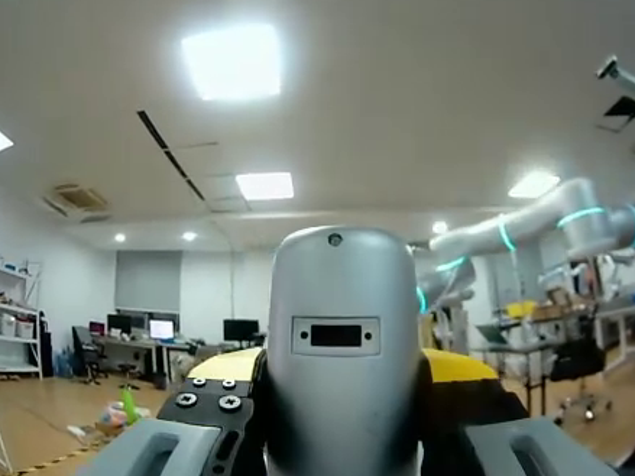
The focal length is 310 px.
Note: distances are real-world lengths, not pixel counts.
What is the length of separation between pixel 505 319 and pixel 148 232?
19.526 feet

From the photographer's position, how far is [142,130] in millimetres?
2241

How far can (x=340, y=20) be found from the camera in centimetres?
146.0

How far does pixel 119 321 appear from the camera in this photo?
4.63 meters

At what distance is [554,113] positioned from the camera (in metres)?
2.06

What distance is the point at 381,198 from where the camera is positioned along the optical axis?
3868 mm

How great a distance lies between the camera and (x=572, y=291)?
400.0 centimetres

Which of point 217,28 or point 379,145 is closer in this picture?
point 217,28

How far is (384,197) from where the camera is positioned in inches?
150.98

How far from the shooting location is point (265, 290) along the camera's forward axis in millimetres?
4862

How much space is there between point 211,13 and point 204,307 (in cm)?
438.6

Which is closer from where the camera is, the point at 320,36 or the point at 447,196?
the point at 320,36

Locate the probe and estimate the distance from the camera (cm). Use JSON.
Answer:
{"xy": [344, 369], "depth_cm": 7.7}

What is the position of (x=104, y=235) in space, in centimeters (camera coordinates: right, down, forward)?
(-363.4, 0.9, 430.7)

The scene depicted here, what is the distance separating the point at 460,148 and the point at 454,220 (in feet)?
6.36

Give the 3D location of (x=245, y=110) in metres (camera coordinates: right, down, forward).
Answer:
(-0.581, -0.978, 2.199)

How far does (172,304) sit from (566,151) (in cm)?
622.3

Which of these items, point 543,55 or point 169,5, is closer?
point 169,5
